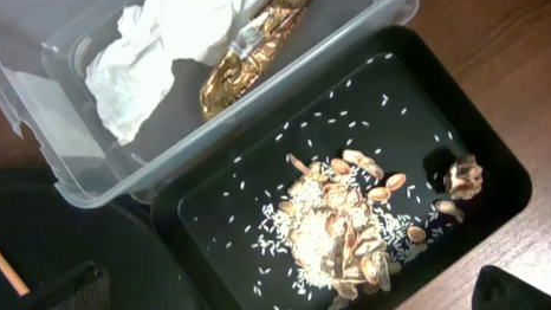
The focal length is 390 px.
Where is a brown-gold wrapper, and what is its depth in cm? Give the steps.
Position in the image: (259, 42)
Endpoints: (244, 29), (277, 52)
Size in the image = sqrt((277 - 244)^2 + (52 - 29)^2) = 40 px
Physical size: about 3.5 cm
Depth = focal length * physical size / size in the image = 390 * 3.5 / 40 = 34.1 cm
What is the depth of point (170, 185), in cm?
34.1
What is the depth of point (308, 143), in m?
0.351
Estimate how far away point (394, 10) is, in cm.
31.6
